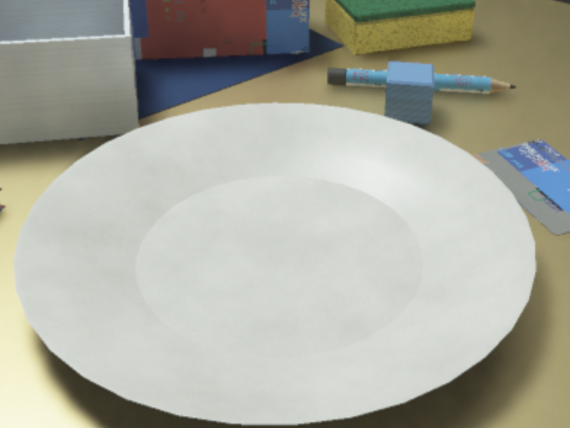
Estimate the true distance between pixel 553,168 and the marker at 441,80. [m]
0.110 meters
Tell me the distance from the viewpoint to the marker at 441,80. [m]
0.580 meters
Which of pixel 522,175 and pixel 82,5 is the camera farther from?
Pixel 82,5
